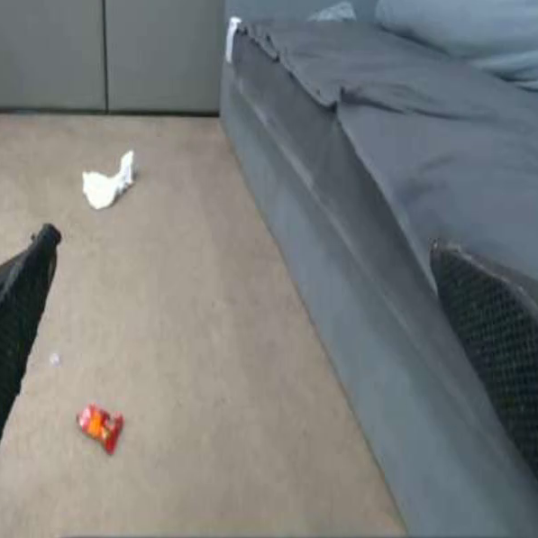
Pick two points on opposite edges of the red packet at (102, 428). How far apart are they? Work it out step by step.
Actual size ≈ 5.7 cm
Endpoints: (77, 420), (119, 435)
Apparent size = sqrt((119 - 77)^2 + (435 - 420)^2) = 45 px
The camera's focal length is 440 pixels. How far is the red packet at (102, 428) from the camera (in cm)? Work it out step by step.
Distance from the camera = focal length * actual size / apparent size = 440 * 5.7 / 45 = 55.7 cm
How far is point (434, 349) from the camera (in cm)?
40.9
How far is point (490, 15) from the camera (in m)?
0.820
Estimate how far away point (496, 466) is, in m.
0.347
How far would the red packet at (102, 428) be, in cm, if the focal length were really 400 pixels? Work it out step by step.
Distance from the camera = focal length * actual size / apparent size = 400 * 5.7 / 45 = 50.7 cm
